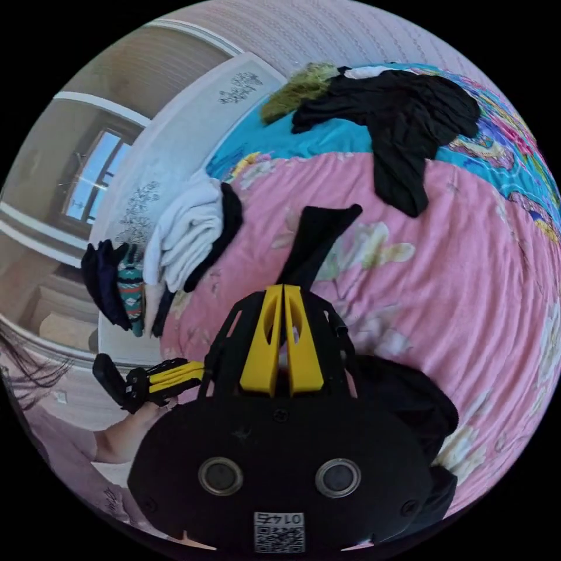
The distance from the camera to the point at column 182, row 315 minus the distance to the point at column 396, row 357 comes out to 13.3 inches.
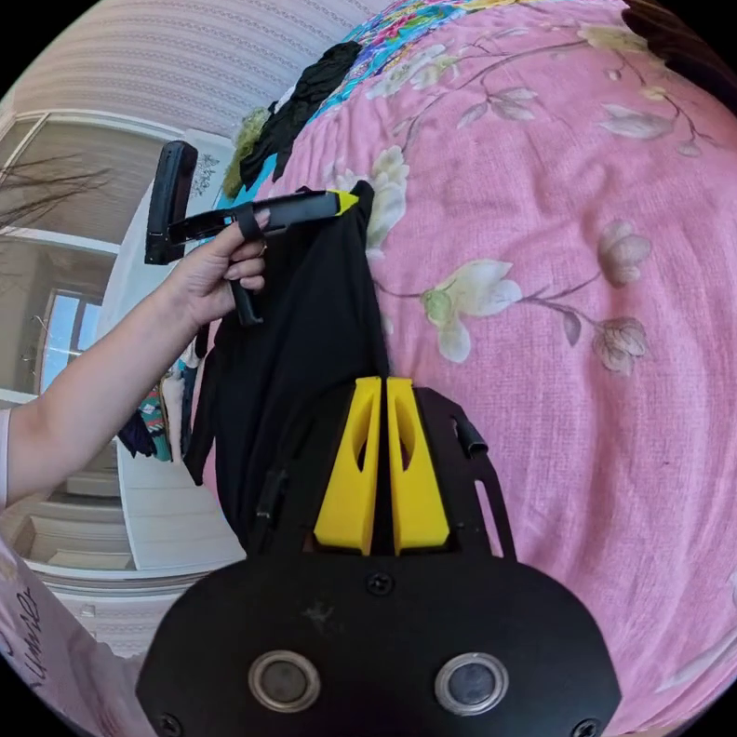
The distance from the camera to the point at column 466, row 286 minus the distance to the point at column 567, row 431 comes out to 1.8 inches.
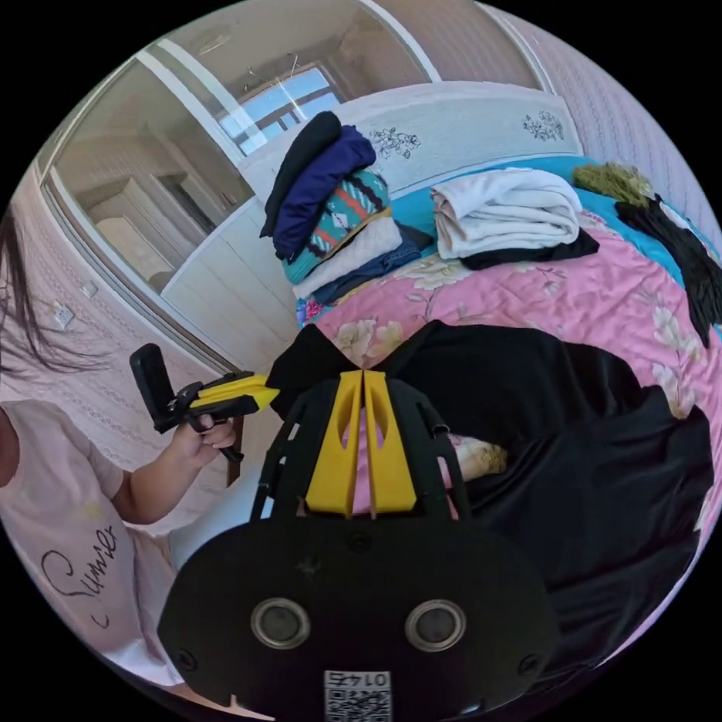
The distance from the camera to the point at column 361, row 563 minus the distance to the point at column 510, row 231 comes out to -11.5 inches.
